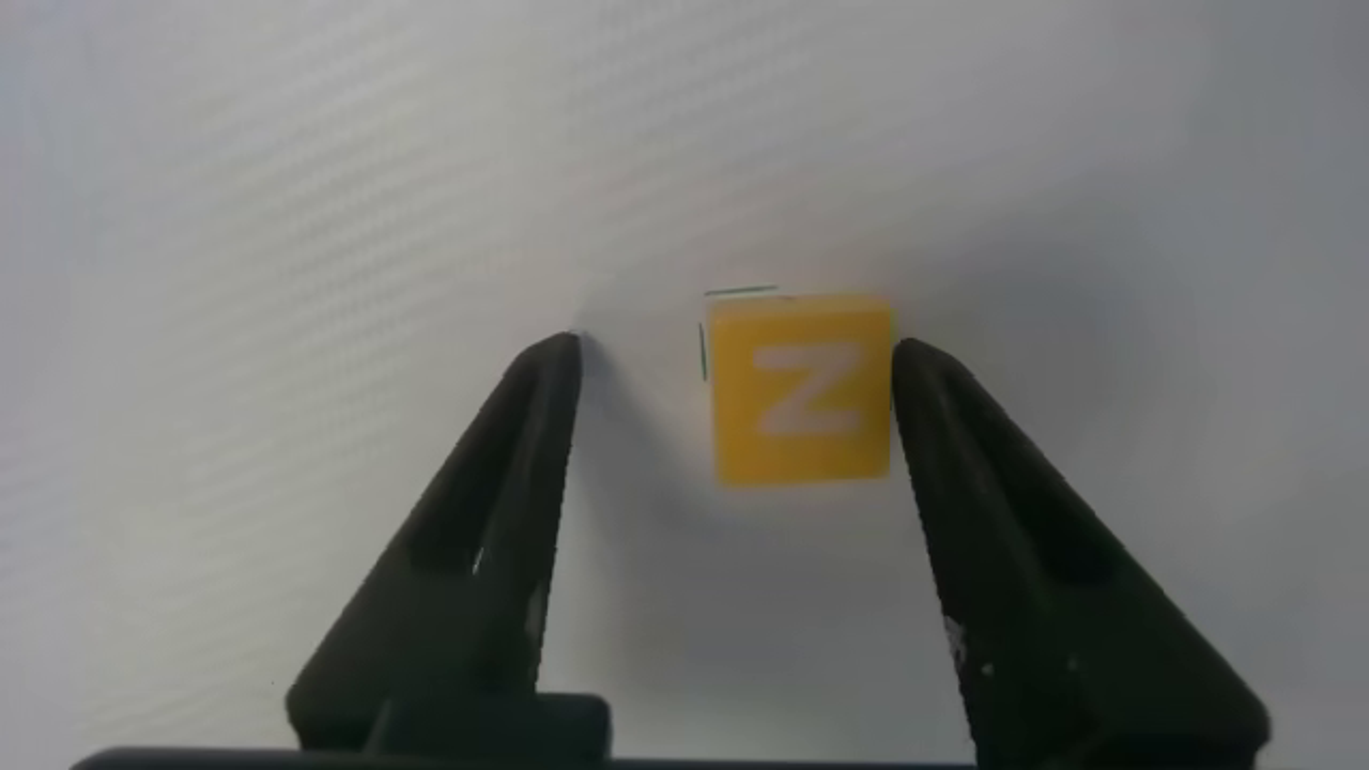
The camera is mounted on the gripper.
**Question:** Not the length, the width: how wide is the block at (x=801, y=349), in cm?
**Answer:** 2.9 cm

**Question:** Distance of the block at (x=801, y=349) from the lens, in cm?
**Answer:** 11.2 cm

